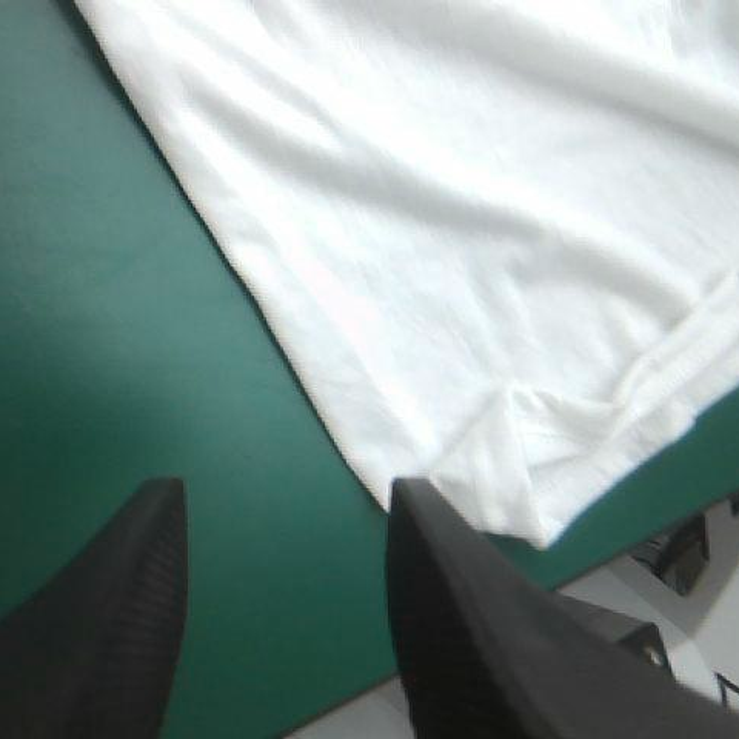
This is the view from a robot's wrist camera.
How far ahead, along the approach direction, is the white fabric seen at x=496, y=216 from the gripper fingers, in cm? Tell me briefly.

Close to 19.3 centimetres.

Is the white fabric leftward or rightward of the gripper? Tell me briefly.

right

